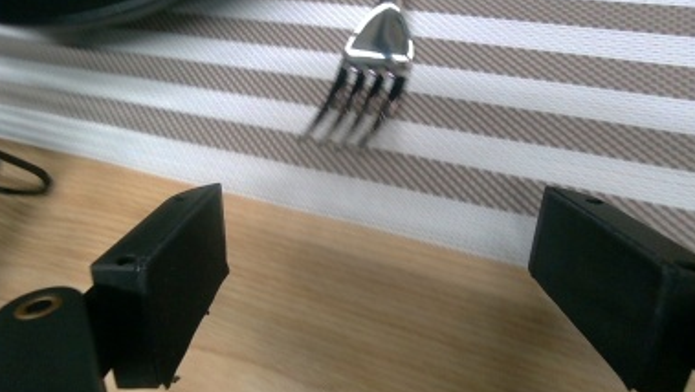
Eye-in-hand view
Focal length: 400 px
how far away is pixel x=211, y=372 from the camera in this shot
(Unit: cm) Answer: 11.5cm
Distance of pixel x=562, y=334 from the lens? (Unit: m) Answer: 0.103m
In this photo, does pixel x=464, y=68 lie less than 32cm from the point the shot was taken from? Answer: Yes
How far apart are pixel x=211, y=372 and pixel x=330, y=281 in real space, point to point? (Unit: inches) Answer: 1.7in
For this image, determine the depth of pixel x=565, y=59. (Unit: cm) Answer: 12.8cm
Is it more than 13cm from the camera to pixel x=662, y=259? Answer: No
